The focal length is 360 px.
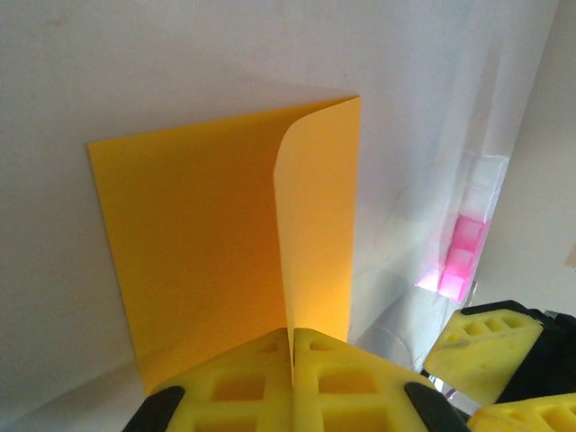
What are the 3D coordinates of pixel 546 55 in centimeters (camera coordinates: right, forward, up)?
(36.6, 49.6, 22.7)

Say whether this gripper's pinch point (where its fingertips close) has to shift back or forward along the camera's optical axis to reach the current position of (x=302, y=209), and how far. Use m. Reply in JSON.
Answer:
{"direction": "forward", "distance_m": 0.028}

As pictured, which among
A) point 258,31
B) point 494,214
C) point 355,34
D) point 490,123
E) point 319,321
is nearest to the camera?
point 258,31

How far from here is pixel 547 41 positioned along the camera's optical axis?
0.490 metres

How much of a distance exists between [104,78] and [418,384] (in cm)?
7.7

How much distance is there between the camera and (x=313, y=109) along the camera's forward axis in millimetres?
110

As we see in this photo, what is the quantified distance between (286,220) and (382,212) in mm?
81

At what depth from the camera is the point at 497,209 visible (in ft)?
1.933

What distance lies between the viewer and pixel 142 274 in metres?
0.079

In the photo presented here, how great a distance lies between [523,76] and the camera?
395 mm

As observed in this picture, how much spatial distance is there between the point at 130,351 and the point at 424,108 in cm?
17.2

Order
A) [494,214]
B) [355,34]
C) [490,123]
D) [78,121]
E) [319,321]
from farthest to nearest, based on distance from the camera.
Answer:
1. [494,214]
2. [490,123]
3. [319,321]
4. [355,34]
5. [78,121]

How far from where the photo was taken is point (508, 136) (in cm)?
44.1

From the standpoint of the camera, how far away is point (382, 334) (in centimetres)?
24.8

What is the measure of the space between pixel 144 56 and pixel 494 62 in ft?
0.965

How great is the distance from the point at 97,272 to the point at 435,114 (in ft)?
0.622

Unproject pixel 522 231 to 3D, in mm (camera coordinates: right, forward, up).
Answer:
(383, 574, -27)

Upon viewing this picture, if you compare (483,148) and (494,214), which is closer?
(483,148)

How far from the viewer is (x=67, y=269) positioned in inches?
2.59

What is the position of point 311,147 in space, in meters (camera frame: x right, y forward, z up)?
(0.008, 0.115, 0.022)

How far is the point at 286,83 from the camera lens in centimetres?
9.7

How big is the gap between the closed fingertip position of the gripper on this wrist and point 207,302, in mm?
27

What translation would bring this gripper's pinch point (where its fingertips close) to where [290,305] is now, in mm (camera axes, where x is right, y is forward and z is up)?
(-1, 39, 1)

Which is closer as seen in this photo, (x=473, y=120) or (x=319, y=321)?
(x=319, y=321)

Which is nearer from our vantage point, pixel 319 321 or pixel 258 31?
pixel 258 31

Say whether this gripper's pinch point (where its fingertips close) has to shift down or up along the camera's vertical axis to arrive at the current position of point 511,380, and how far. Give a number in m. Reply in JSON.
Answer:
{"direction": "down", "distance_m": 0.056}
